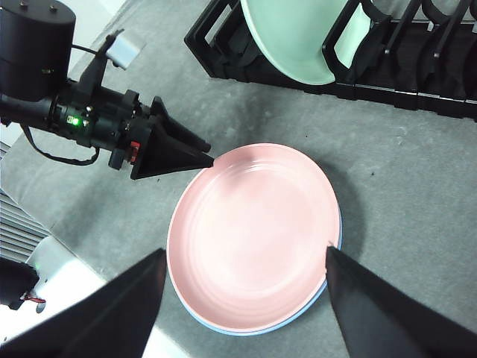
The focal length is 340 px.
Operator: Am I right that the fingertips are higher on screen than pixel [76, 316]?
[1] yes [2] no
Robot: [1] yes
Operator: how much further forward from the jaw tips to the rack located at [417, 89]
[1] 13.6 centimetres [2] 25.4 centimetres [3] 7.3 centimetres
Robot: [2] 25.4 centimetres
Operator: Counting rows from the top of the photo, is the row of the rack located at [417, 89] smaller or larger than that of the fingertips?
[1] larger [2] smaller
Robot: [2] smaller
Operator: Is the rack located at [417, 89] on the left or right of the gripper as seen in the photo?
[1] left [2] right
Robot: [2] right
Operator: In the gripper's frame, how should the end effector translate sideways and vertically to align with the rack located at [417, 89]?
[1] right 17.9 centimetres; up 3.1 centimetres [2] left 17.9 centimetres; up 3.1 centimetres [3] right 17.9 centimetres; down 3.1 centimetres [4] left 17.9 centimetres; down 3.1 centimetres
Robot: [1] right 17.9 centimetres; up 3.1 centimetres
